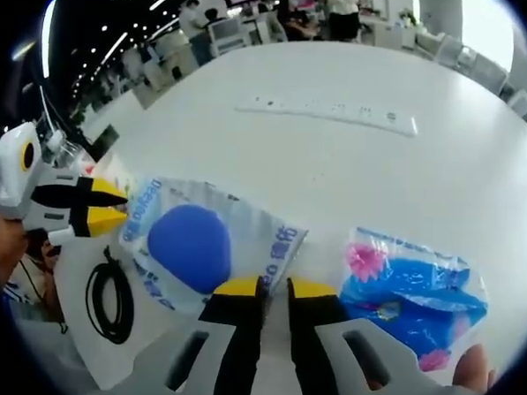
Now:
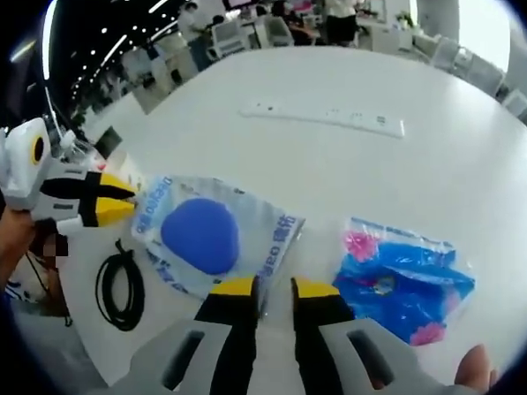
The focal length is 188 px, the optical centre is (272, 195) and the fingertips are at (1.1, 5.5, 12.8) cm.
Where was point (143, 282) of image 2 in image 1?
[132, 294]
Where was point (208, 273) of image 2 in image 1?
[197, 290]
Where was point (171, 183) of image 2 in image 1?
[160, 186]
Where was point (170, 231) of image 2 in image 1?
[157, 239]
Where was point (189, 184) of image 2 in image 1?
[179, 188]
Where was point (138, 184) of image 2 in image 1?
[126, 187]
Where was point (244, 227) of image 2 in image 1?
[237, 238]
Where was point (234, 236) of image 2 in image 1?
[226, 248]
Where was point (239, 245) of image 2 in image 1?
[232, 258]
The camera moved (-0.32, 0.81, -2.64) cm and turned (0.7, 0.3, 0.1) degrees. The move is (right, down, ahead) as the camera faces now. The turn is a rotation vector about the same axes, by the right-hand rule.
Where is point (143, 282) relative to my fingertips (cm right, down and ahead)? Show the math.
In image 1: (132, 294)
Lens distortion: too large to triangulate
Depth ≈ 17.7 cm
Right of the camera ≈ -16.3 cm
Down from the camera ≈ 11.1 cm
Offset = (right, down, depth) - fingertips = (-16.3, 11.1, 17.7) - (1.1, 5.5, 12.8) = (-17.4, 5.6, 4.9) cm
Is that point where the fingertips would close? no
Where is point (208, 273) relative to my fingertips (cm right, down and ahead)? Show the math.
In image 1: (197, 290)
Lens distortion: too large to triangulate
Depth ≈ 16.7 cm
Right of the camera ≈ -6.3 cm
Down from the camera ≈ 7.8 cm
Offset = (right, down, depth) - fingertips = (-6.3, 7.8, 16.7) - (1.1, 5.5, 12.8) = (-7.4, 2.3, 3.9) cm
Is that point where the fingertips would close? no
